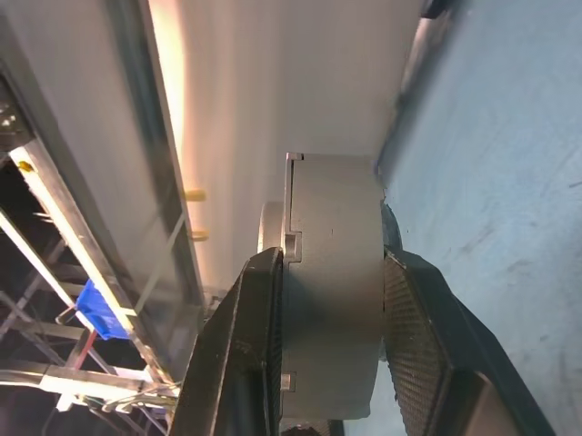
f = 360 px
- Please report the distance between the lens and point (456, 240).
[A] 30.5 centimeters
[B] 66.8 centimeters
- A
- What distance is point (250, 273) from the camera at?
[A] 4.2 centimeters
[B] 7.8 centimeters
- B
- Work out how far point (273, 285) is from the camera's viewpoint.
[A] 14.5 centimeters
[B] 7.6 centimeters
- B
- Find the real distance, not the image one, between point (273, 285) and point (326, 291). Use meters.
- 0.018 meters
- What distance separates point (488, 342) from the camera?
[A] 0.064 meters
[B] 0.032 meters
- A
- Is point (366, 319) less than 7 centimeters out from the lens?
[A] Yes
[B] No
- B
